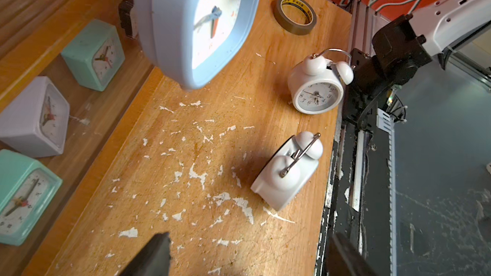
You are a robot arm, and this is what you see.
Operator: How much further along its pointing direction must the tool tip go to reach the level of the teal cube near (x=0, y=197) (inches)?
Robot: 3.0 inches
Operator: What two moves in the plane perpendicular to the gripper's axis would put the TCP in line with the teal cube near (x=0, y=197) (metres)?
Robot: 0.190 metres to the left, 0.057 metres down
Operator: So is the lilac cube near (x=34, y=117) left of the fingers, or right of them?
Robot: left
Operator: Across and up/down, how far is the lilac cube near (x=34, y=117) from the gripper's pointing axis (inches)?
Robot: 7.5 inches to the left, 0.8 inches down
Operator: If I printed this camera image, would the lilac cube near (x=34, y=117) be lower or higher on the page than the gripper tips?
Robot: higher
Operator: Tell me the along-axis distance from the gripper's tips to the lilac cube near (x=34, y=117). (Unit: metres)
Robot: 0.130 metres
